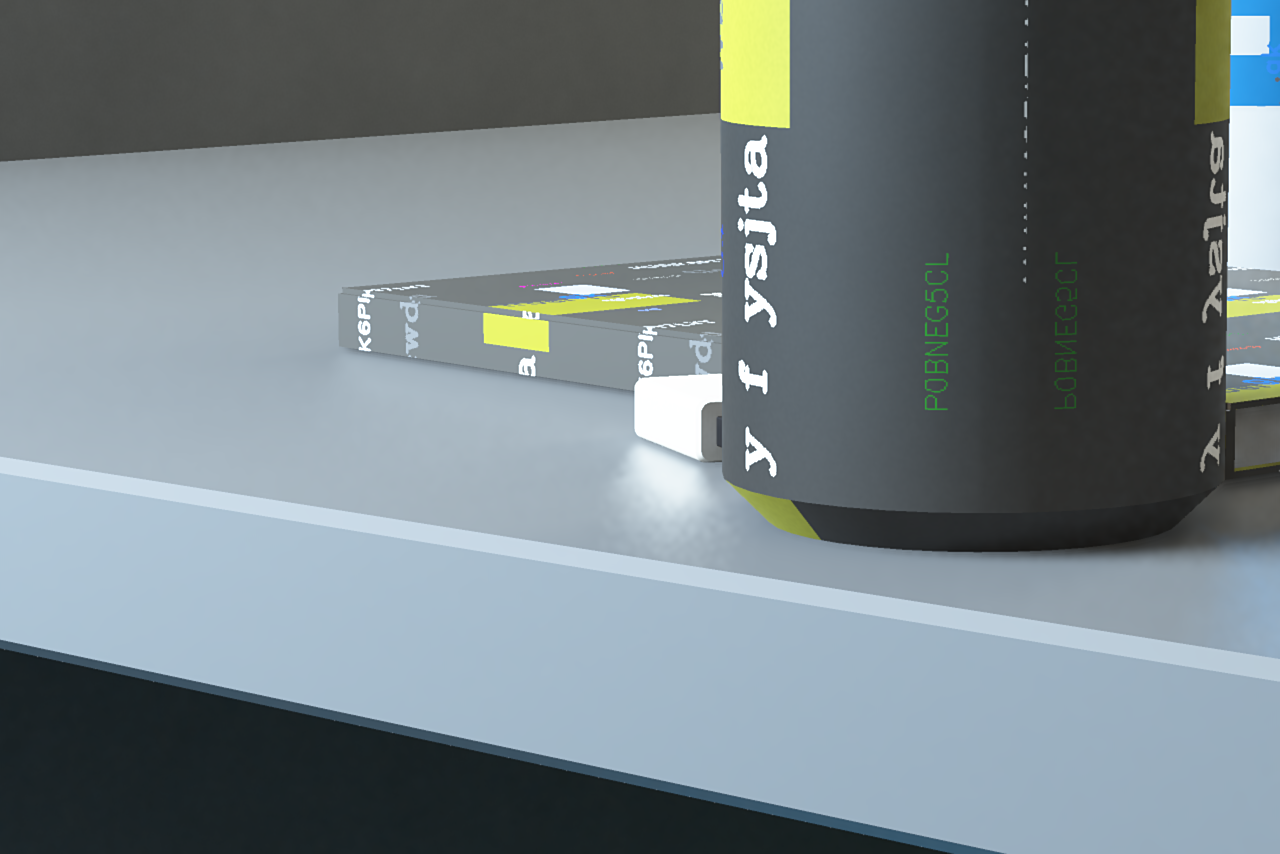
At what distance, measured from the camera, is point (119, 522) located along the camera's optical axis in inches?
21.40

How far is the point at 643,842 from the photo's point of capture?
1.464 metres

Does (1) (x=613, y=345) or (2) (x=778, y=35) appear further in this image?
(1) (x=613, y=345)

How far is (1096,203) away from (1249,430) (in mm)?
80

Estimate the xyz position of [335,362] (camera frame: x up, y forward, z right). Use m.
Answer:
(0.012, 0.678, -0.055)

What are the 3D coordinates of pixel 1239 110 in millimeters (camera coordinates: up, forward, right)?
(64, 758, 121)

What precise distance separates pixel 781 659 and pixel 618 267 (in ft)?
0.923

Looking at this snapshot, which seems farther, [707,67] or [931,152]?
[707,67]

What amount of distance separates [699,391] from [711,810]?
0.944 metres

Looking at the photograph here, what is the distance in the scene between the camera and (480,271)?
84.2 centimetres

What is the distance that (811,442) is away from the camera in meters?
0.477

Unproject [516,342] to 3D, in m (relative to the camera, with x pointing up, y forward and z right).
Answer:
(0.015, 0.655, -0.022)

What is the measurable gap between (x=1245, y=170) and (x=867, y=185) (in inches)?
12.11

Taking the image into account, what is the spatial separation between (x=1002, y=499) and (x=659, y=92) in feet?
3.193

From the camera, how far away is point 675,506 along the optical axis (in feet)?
1.687

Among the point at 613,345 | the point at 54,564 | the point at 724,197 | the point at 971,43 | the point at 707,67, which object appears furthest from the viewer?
the point at 707,67

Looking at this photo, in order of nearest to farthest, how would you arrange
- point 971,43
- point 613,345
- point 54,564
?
point 971,43 < point 54,564 < point 613,345

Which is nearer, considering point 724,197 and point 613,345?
point 724,197

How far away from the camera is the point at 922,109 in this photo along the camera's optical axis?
0.464 m

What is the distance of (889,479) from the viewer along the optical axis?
0.472 metres

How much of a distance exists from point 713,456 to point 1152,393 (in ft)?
0.314

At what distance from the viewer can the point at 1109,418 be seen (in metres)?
0.471

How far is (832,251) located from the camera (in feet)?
1.547
